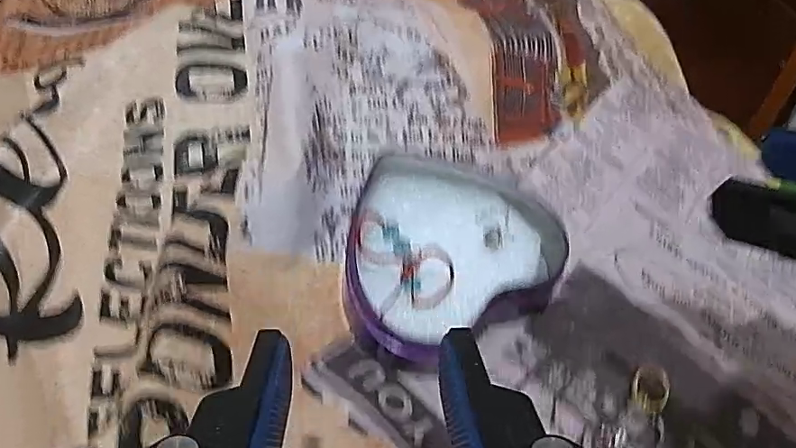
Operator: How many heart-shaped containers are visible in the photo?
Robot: There is one heart-shaped container visible.
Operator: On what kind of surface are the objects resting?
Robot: They are resting on a fabric covered with printed lettering and pictures.
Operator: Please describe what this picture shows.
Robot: The picture shows two dark gripper jaws in front of an open, heart-shaped purple container with a white interior holding a few small items, set on a cloth printed with text.
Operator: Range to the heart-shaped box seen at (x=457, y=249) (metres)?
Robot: 0.239 m
